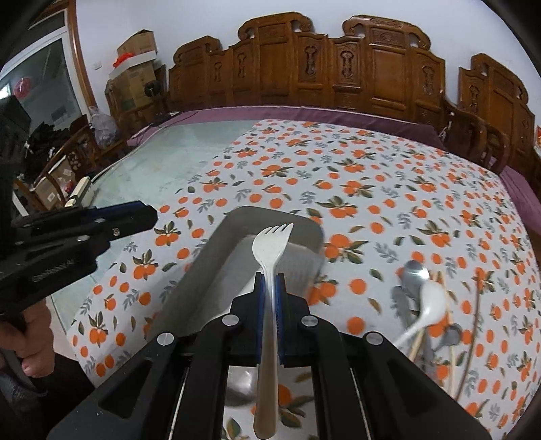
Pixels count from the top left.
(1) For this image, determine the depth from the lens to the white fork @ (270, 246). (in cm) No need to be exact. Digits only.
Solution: 15
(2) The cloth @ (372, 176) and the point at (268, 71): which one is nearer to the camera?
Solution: cloth @ (372, 176)
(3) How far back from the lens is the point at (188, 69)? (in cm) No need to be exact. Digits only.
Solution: 127
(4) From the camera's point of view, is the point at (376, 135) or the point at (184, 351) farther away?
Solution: point at (376, 135)
